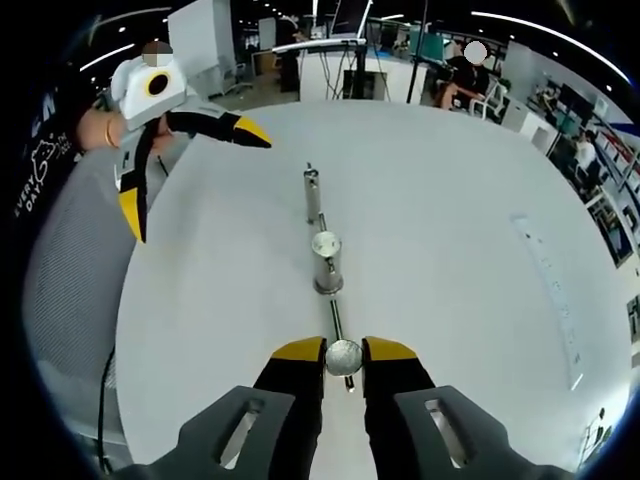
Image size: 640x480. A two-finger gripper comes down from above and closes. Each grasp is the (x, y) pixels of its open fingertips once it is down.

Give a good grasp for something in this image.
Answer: [[301, 268], [352, 267]]

